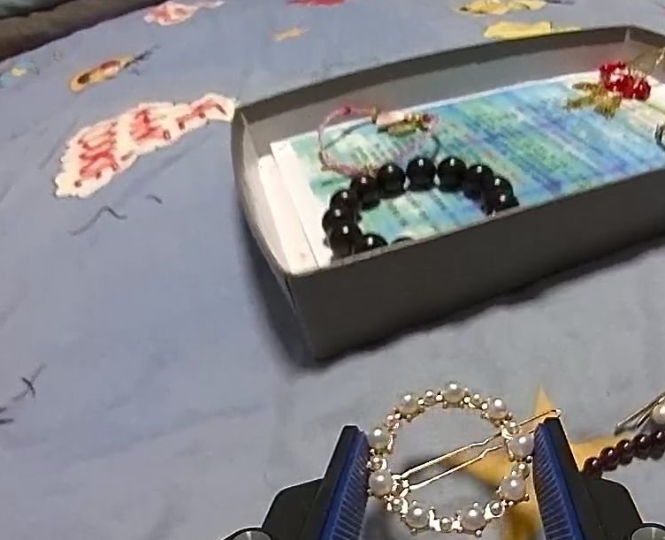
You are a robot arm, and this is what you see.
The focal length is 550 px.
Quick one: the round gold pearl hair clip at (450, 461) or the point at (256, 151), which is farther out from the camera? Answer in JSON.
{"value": "point at (256, 151)"}
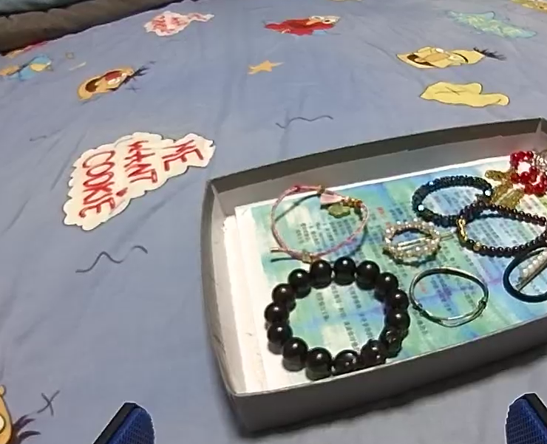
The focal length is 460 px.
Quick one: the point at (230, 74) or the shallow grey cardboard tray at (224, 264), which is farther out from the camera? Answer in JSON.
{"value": "point at (230, 74)"}
